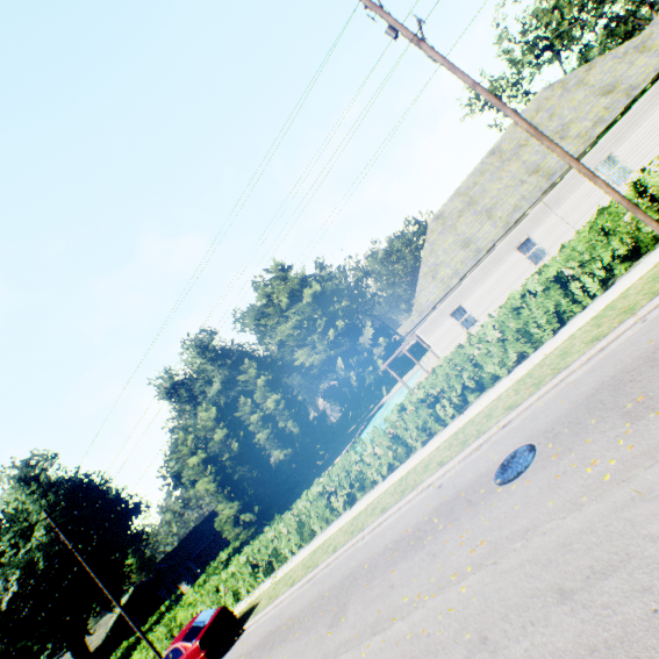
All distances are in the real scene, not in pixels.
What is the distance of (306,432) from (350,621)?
40.7 metres

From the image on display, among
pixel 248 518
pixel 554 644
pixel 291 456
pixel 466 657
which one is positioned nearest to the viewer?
pixel 554 644

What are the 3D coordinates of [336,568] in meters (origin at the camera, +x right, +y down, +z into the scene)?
(0.24, 7.47, 11.76)

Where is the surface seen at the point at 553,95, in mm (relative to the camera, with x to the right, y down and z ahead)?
(12915, -13434, 20628)

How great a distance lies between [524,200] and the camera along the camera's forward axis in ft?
62.9

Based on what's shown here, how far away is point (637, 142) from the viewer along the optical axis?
16677 mm

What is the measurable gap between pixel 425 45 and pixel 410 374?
118 ft

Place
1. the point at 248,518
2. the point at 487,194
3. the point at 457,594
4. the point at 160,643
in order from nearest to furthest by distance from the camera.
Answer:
the point at 457,594 → the point at 487,194 → the point at 160,643 → the point at 248,518

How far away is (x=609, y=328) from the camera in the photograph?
856cm

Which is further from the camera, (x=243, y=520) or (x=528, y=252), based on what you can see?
(x=243, y=520)

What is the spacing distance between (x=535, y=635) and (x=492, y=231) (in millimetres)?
19502

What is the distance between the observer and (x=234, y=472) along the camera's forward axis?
35.3 metres

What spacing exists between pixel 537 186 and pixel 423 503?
17.2 m

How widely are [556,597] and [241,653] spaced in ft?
42.9

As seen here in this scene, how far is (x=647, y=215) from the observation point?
9335 millimetres

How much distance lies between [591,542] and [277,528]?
16.0 metres

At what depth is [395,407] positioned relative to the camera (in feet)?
46.8

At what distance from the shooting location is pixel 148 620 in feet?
180

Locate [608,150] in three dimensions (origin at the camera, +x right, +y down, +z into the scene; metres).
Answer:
(13.41, -8.60, 17.18)

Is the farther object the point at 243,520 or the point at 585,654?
the point at 243,520

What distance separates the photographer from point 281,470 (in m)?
38.5

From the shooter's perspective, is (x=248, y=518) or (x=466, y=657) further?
(x=248, y=518)

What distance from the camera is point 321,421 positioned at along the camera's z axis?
47512 millimetres
